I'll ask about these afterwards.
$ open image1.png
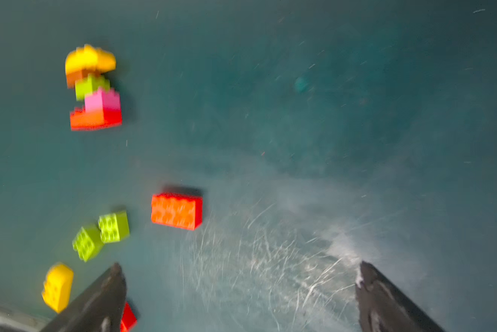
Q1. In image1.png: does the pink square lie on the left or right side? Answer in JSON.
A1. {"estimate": "left"}

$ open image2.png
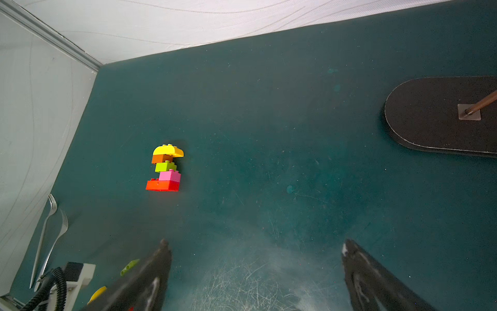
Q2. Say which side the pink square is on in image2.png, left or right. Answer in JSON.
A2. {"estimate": "left"}

